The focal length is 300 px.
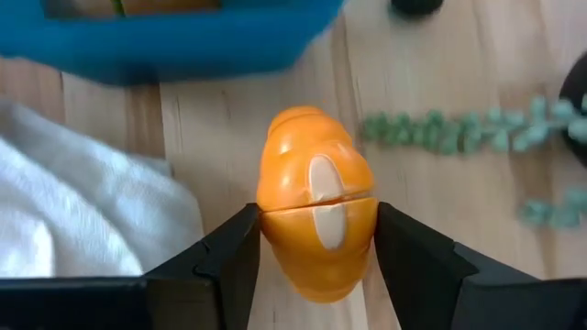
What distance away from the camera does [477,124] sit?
0.495ft

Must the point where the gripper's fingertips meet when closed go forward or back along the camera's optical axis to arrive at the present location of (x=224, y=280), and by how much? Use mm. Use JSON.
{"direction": "back", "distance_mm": 47}

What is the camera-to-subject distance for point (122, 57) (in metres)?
0.104

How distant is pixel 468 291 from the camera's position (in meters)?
0.057

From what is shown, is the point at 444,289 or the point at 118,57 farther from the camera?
the point at 118,57

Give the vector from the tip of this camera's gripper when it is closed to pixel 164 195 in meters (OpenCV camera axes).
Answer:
(-0.062, -0.008, 0.009)

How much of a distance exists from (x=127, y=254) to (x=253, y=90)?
3.64 inches

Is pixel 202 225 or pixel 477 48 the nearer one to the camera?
pixel 202 225

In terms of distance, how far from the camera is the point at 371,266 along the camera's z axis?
0.151 m

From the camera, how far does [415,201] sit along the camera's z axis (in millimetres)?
156

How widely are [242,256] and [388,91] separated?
0.402ft

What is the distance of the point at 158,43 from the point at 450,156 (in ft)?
0.485

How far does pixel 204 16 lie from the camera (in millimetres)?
85

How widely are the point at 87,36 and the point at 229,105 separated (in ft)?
0.230

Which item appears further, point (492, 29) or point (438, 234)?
point (492, 29)

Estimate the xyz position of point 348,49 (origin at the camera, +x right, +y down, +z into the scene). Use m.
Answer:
(0.029, -0.064, 0.159)

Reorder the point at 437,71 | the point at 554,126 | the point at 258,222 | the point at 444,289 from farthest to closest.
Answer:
the point at 437,71, the point at 554,126, the point at 258,222, the point at 444,289

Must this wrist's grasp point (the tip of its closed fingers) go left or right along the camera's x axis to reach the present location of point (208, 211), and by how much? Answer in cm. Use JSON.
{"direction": "left", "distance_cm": 5.2}

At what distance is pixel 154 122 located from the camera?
14.4cm

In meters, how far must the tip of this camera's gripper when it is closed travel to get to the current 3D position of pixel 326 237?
0.017

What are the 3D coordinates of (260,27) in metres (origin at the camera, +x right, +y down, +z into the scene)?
(-0.011, -0.044, 0.092)

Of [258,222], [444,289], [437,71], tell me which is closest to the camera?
[444,289]

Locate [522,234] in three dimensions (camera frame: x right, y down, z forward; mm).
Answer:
(127, 37, 164)

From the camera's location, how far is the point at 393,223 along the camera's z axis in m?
0.089

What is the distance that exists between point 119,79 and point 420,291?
14.2cm

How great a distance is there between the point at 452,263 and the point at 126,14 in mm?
123

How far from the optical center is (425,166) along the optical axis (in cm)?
15.8
